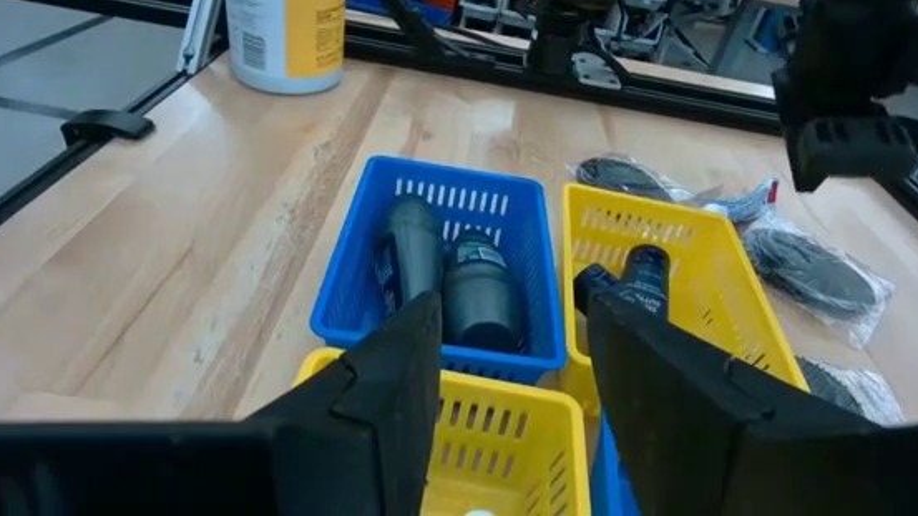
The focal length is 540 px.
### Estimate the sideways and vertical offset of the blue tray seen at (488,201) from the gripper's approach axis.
0.007 meters to the right, 0.057 meters down

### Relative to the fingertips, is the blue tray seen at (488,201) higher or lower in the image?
higher

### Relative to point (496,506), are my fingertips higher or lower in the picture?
higher

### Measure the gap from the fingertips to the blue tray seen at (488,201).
0.248 meters

